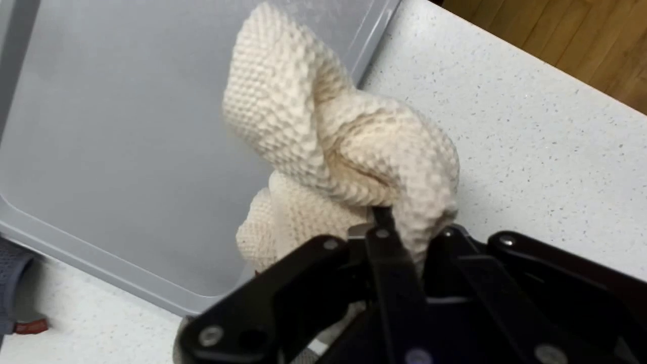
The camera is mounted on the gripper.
(1) From this vantage point, how far off is the tray @ (126, 126)? Roughly is fine.
Solution: 350mm
(2) Which of the spot at pixel (198, 137) and the spot at pixel (306, 179) is at the front, depth-wise?
Solution: the spot at pixel (306, 179)
(3) How far does the cloth @ (283, 96) lie from the point of view of this shot? Roughly is fine.
Solution: 134mm
